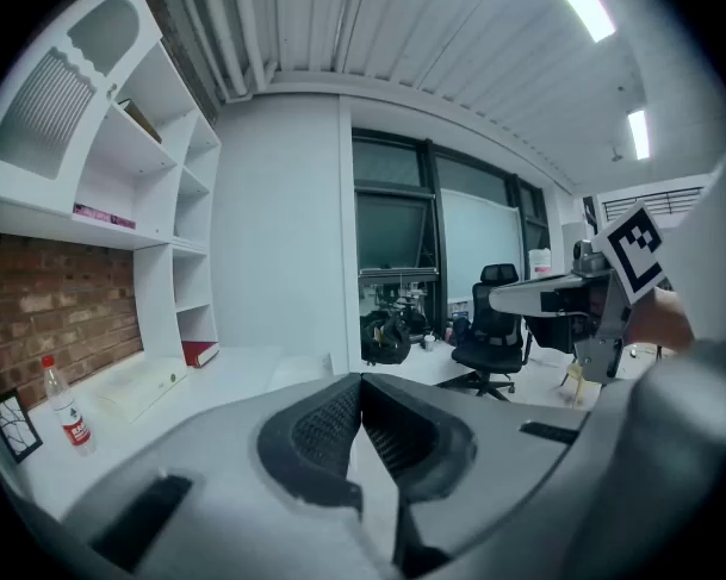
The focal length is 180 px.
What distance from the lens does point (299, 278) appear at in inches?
46.28

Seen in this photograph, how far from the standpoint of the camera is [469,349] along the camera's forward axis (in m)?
1.38

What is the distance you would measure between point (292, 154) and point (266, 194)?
14.97 inches

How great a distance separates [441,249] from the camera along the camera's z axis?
1.72m

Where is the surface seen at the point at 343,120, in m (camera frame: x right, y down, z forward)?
(-0.151, -1.416, 1.162)

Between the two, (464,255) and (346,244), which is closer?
(346,244)

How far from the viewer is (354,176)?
5.165 ft

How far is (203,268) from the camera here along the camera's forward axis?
28.44 inches

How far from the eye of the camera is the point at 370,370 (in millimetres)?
1314

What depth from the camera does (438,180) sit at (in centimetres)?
167.7

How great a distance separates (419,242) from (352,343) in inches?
49.80

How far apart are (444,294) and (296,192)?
1593 mm

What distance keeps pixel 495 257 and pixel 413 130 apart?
6.034ft

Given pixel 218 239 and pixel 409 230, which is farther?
pixel 409 230

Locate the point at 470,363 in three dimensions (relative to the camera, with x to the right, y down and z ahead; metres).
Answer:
(0.807, 0.559, 1.199)

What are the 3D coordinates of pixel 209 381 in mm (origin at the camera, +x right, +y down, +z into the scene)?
(-544, 332, 483)

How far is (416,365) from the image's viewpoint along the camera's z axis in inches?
53.97

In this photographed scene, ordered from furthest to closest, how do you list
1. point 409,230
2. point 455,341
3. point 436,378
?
1. point 409,230
2. point 455,341
3. point 436,378

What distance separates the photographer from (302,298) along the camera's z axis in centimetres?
118.7

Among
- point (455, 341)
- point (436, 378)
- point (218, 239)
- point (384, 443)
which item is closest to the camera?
point (384, 443)

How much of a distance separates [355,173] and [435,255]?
1.15 metres

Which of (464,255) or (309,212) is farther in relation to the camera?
(464,255)

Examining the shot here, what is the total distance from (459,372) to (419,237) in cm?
142.7
